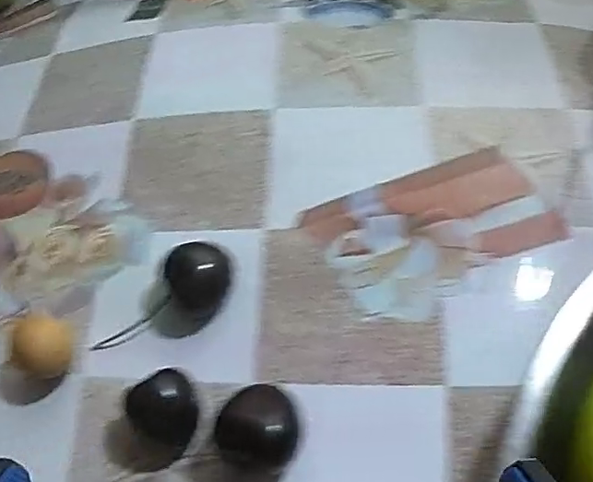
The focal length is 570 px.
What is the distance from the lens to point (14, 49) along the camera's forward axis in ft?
1.02

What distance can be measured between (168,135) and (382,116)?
96 millimetres

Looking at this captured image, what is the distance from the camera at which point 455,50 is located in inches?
10.15

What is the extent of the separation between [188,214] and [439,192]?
0.334ft

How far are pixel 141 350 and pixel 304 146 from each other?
10.7cm

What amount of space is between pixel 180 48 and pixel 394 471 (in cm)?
22.7

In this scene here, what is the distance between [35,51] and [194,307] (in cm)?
21.5

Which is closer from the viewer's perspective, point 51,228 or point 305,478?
point 305,478

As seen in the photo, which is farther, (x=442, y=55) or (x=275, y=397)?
(x=442, y=55)

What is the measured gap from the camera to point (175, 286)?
7.68 inches

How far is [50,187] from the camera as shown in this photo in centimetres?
24.8

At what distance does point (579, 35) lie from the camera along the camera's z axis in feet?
0.84

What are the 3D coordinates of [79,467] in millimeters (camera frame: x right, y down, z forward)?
(-78, 81, 182)

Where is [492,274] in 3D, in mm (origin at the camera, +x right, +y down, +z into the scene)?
(72, 11, 200)

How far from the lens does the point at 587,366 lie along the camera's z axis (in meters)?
0.16

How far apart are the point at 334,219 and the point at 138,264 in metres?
0.08

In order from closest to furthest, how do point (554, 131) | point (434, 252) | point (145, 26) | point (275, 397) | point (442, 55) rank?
point (275, 397) < point (434, 252) < point (554, 131) < point (442, 55) < point (145, 26)

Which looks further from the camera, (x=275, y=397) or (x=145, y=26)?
(x=145, y=26)

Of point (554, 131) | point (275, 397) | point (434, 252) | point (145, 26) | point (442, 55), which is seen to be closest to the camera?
point (275, 397)

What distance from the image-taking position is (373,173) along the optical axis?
0.23 metres

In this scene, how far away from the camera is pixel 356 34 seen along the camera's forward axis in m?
0.27

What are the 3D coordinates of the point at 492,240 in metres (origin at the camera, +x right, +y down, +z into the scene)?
(0.074, -0.001, 0.207)

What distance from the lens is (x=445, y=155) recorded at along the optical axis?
228mm
